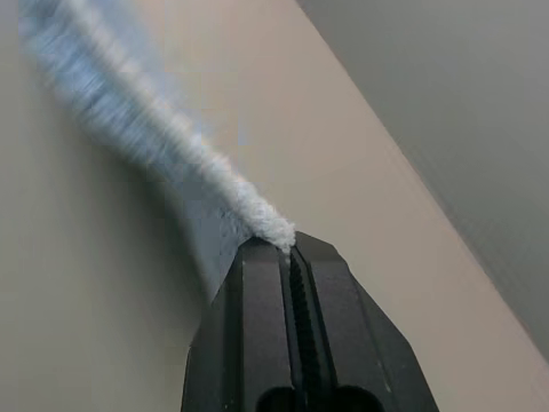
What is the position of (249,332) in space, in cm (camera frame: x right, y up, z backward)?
(-0.4, -1.8, -6.4)

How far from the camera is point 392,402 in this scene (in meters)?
0.059

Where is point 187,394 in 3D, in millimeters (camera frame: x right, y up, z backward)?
(-11, -24, -58)

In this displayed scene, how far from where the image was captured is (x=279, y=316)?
0.067 m

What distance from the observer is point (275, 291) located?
72mm

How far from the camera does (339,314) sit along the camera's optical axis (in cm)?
6.8

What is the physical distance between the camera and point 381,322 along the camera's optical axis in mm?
70

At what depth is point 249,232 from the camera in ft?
0.294

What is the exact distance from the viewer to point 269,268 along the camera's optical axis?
0.250ft

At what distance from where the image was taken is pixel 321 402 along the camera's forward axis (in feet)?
0.199

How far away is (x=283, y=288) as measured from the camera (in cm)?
7.3

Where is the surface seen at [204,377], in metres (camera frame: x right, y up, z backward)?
(-0.009, -0.023, -0.059)
